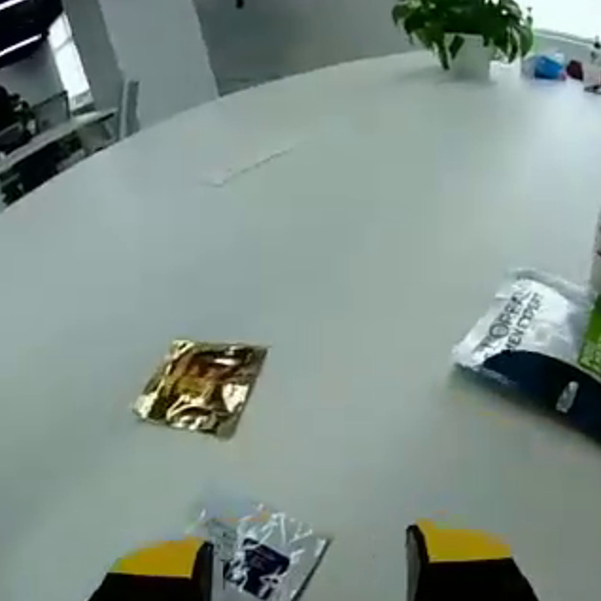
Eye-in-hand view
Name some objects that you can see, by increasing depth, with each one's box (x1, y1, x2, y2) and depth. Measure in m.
- gold foil packet: [132, 340, 266, 438], 0.224 m
- blue object: [533, 55, 565, 79], 0.838 m

